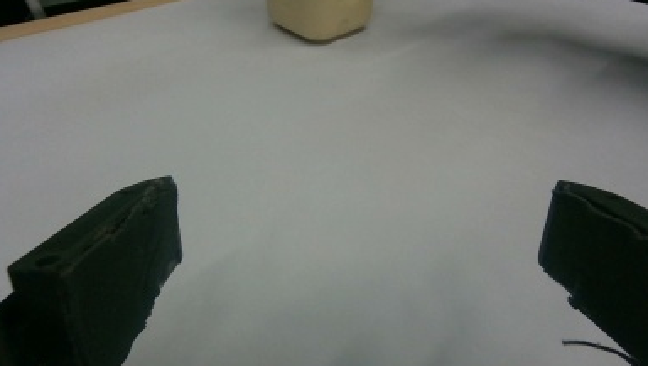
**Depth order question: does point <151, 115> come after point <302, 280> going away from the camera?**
yes

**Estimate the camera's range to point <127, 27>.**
14 inches

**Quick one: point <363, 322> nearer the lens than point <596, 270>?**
no

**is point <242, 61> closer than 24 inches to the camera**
yes

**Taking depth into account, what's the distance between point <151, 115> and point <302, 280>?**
7 inches

